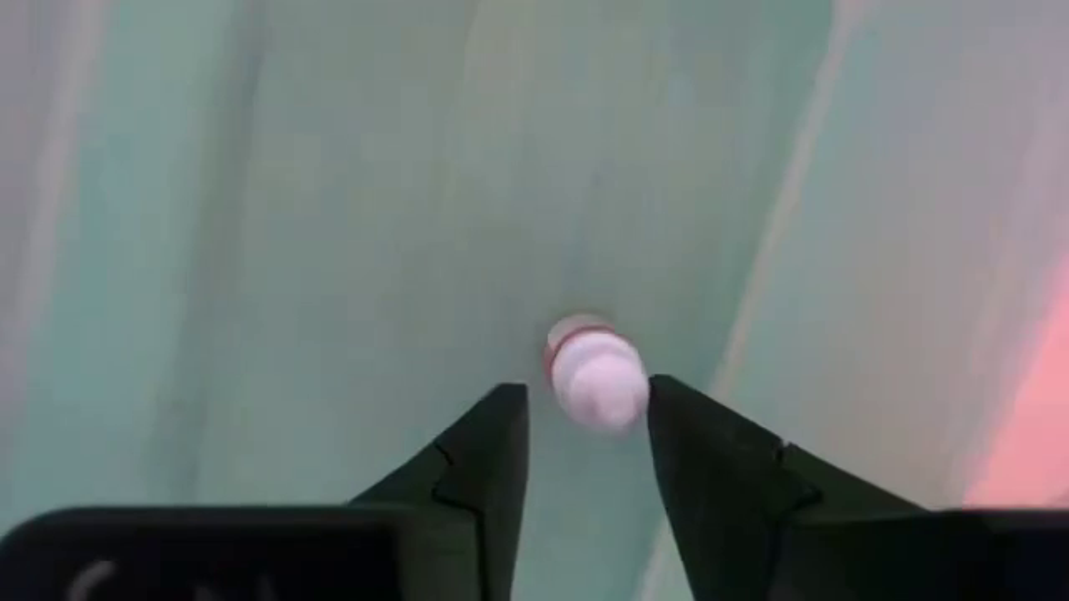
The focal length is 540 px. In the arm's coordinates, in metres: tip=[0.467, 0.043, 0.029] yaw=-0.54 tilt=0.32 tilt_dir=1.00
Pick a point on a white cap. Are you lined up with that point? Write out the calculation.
White cap: pixel (595, 369)
Spot straight below the gripper: (589, 396)
Error right in the image ~ -0.001 m
Error up in the image ~ 0.007 m
Image right, in the arm's axes = (cos(yaw), sin(yaw)) = (cos(-0.54), sin(-0.54)) = (0.858, -0.514)
Image up, in the arm's axes = (-sin(yaw), cos(yaw)) = (0.514, 0.858)
Move = error right * image right + error up * image up = -0.001 * (0.858, -0.514) + 0.007 * (0.514, 0.858) = (0.003, 0.007) m
New position = tip + move = (0.467, 0.043) + (0.003, 0.007) = (0.470, 0.050) m
Length of the move = sqrt(0.003**2 + 0.007**2) = 0.008 m
Lined up (within 0.02 m)? 0.008 < 0.02, so yes
